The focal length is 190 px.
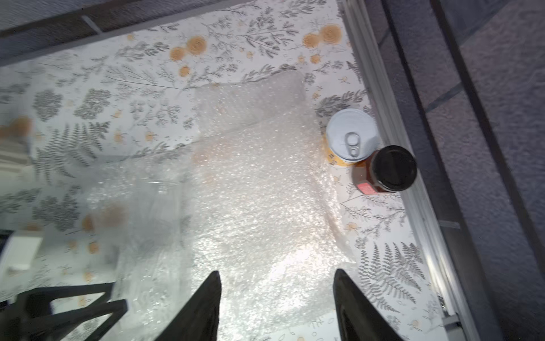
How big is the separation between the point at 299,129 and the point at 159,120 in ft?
0.856

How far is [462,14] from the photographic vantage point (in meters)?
0.250

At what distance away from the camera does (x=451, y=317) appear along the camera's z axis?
0.296m

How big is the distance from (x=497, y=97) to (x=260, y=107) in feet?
1.030

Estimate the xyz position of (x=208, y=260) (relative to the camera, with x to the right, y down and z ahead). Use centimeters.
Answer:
(-10.7, 13.3, 30.7)

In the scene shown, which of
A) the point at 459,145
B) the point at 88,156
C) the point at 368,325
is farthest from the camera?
the point at 88,156

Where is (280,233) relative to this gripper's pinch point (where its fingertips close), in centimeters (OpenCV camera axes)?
(0.8, 3.8, 19.9)

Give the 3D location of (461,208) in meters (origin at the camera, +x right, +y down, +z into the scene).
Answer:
(0.296, 0.054, 0.303)

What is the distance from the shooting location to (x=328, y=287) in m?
0.300

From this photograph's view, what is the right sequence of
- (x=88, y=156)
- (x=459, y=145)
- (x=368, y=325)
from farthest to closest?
(x=88, y=156) > (x=459, y=145) > (x=368, y=325)

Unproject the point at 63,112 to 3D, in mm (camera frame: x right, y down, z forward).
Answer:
(-406, -106, 365)

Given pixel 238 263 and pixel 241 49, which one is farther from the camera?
pixel 241 49

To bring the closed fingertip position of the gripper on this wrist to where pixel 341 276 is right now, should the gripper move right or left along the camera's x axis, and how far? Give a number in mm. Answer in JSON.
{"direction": "right", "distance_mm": 31}

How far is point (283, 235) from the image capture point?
11.54 inches

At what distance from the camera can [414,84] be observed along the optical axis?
349mm

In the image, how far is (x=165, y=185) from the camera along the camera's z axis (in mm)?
335

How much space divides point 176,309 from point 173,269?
0.057 m

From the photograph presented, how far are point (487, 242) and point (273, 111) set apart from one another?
369 mm

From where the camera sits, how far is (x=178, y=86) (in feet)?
1.202

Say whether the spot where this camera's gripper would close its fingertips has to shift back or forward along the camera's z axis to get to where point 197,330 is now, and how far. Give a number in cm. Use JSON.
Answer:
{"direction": "back", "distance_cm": 2.5}

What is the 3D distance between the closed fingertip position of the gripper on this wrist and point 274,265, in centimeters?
21.3

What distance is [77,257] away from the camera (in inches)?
12.72

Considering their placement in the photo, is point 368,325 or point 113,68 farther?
point 113,68

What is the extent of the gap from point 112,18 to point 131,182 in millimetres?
334

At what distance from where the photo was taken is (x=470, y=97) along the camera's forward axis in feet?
0.850

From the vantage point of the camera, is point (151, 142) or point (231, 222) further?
point (151, 142)

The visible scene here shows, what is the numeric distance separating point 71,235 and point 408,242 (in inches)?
22.37
